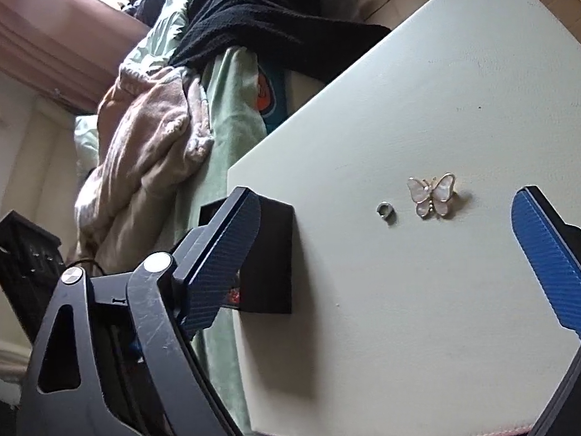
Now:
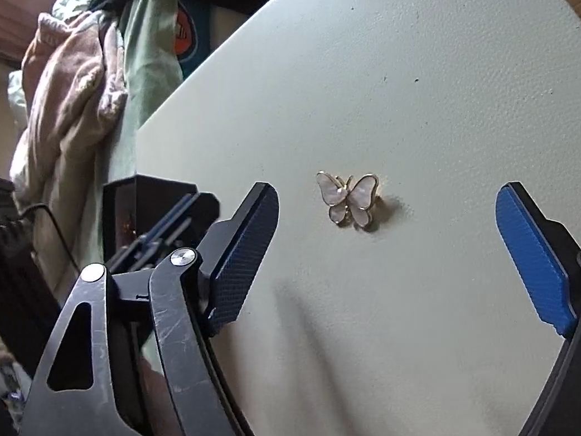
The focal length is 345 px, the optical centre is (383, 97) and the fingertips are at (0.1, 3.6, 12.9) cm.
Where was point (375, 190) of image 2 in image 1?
[452, 186]
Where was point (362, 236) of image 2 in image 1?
[442, 224]
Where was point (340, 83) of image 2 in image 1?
[425, 114]
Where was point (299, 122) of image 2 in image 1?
[393, 145]
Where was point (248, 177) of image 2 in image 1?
[348, 191]
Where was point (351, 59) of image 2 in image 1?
[432, 97]
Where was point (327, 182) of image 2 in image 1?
[416, 185]
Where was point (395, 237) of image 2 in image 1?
[467, 222]
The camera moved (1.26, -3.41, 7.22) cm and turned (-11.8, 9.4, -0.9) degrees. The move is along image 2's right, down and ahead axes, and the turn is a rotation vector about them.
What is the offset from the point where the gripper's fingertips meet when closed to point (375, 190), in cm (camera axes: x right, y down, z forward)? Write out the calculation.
Same point in image 1: (452, 186)
Lens distortion: small
Without the rotation = (452, 186) rotated by (11.8, -9.4, 0.9) degrees = (392, 113)
Shift in y = 113 − 190 = -77 px
Pixels from centre = 113 − 97 = 16 px
Depth = (focal length × move down − pixels from centre × move ahead) ÷ shift = (345 × (-3.41) − 16 × 7.22) ÷ (-77) = (-1176.45 − 115.52) ÷ (-77) = -1291.97 ÷ (-77) = 16.8 cm
Right of the camera = (x − centre x) × depth ÷ focal length = (375 − 383) × 16.8 ÷ 345 = -0.4 cm
Down from the camera = (y − centre y) × depth ÷ focal length = (190 − 97) × 16.8 ÷ 345 = 4.5 cm
Offset = (right, down, depth) − fingertips = (-0.4, 4.5, 16.8) − (0.1, 3.6, 12.9) = (-0.5, 0.9, 3.9) cm
Would closing now pinch that exact spot? no
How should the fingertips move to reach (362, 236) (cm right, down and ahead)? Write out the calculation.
Same point in image 1: (442, 224)
Lens distortion: small
Without the rotation = (442, 224) rotated by (11.8, -9.4, 0.9) degrees = (382, 147)
Shift in y = 147 − 236 = -89 px
Pixels from centre = 147 − 97 = 50 px
Depth = (focal length × move down − pixels from centre × move ahead) ÷ shift = (345 × (-3.41) − 50 × 7.22) ÷ (-89) = (-1176.45 − 361) ÷ (-89) = -1537.45 ÷ (-89) = 17.3 cm
Right of the camera ≈ -1.2 cm
Down from the camera ≈ 7.4 cm
Offset = (right, down, depth) − fingertips = (-1.2, 7.4, 17.3) − (0.1, 3.6, 12.9) = (-1.3, 3.8, 4.4) cm
Would closing now pinch that exact spot? no
